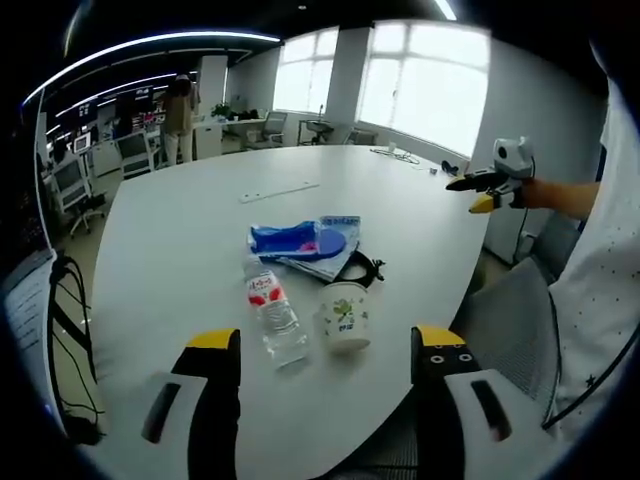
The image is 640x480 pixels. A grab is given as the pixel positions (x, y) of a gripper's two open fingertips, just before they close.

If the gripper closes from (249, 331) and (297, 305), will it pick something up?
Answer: Yes

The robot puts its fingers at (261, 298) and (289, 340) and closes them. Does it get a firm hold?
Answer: No

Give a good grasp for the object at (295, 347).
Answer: [[250, 326], [295, 309]]

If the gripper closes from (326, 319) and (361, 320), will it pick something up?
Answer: No

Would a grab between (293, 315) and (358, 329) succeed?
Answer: No

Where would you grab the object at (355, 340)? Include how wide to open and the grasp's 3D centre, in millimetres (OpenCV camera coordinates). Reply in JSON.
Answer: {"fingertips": [[312, 319], [374, 319]], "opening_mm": 85, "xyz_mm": [25, 110, 268]}

